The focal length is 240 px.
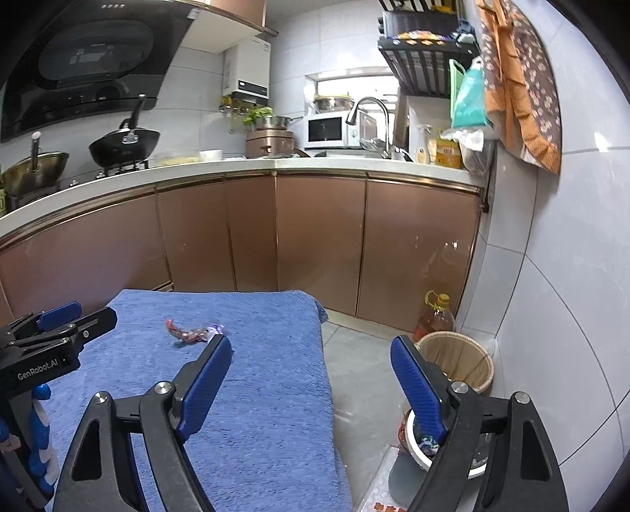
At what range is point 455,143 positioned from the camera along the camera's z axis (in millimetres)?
974

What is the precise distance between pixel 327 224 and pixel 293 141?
776mm

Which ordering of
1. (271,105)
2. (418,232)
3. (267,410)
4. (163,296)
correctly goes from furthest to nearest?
(271,105), (418,232), (163,296), (267,410)

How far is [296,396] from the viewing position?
1.049 ft

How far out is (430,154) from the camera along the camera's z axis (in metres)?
1.111

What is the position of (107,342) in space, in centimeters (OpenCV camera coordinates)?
(-44.8, 14.9, 37.7)

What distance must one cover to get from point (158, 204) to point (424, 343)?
0.945 metres

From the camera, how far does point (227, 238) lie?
935 mm

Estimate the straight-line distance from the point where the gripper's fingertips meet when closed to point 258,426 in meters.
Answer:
0.226

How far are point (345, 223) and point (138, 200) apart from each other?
786 mm

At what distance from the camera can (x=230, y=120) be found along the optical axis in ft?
4.380

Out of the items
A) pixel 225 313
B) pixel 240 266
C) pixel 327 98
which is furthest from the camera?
pixel 327 98

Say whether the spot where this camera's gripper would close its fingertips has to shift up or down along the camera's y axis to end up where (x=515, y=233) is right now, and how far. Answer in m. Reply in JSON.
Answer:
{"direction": "up", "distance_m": 0.157}

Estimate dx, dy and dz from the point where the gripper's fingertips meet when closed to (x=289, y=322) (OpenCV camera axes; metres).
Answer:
(-0.044, 0.062, 0.356)

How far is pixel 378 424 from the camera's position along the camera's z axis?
2.293 ft

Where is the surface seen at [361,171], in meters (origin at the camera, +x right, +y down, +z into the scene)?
(0.198, -0.401, 0.879)

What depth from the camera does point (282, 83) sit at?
1.379 meters

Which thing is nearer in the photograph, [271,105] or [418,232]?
[418,232]

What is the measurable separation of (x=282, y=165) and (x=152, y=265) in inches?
27.96

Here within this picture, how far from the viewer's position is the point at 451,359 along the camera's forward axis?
725 millimetres

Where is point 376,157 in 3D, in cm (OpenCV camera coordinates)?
(38.0, -68.2, 126.5)

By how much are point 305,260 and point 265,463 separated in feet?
3.263

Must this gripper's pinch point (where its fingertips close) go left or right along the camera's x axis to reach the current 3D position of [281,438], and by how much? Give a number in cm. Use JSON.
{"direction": "left", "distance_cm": 3.9}

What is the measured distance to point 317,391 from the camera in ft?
1.078

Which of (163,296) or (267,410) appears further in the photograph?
(163,296)

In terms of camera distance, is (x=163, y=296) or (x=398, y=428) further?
(x=398, y=428)

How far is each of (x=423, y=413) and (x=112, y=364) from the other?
1.675 feet
